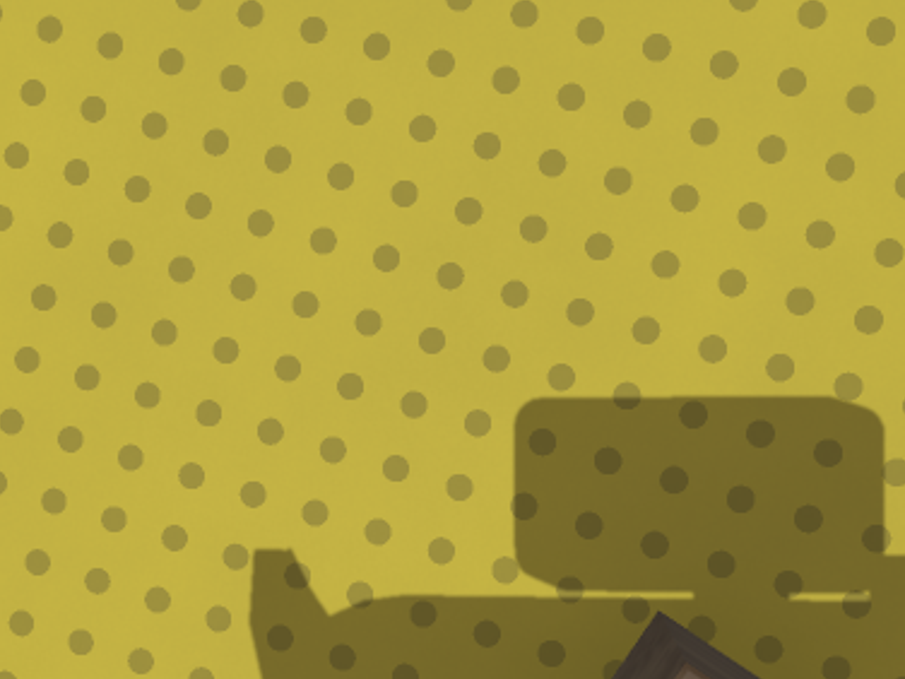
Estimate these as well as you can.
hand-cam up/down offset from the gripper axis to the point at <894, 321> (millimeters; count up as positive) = 11
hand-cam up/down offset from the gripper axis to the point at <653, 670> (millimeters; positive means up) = -34
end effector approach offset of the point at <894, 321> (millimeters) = 84
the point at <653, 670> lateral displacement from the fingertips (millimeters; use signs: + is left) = -28
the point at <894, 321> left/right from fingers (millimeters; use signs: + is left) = -70
